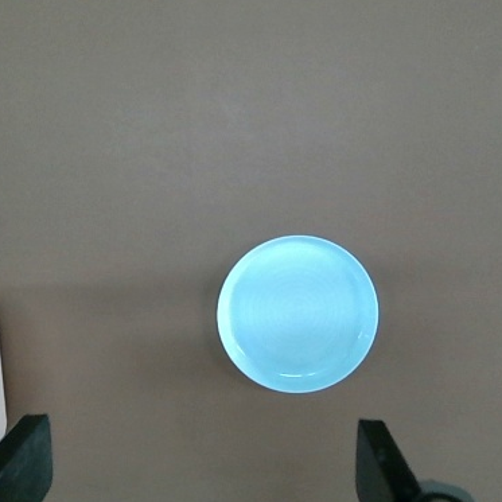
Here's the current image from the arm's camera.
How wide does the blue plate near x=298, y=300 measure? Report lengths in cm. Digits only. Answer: 18.4
